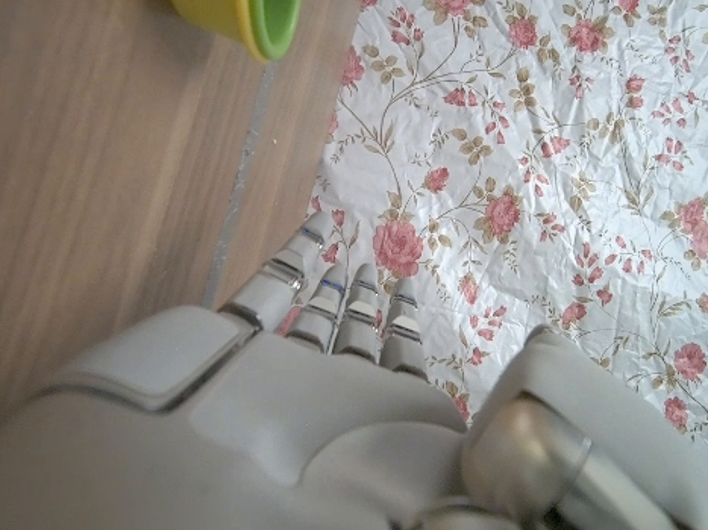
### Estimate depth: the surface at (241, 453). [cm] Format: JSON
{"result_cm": 5.6}

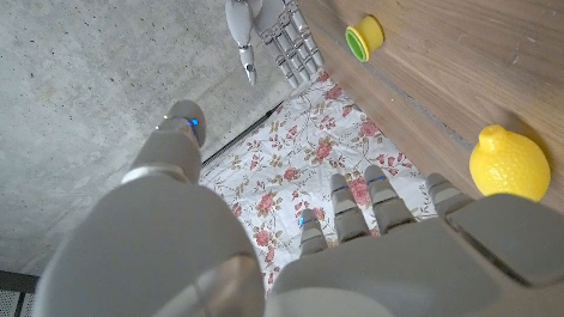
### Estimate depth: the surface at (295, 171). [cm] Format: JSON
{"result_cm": 86.5}

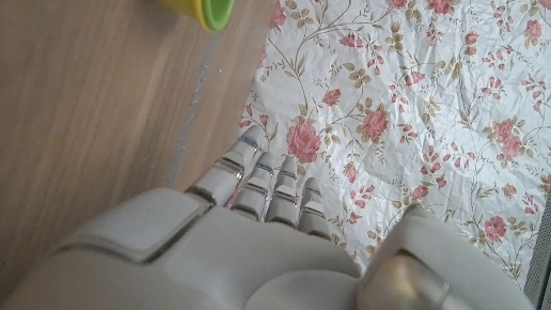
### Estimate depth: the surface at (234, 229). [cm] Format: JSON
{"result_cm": 7.6}

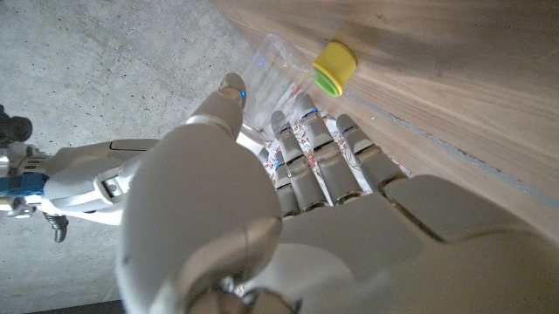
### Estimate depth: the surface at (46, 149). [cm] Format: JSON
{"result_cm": 63.3}

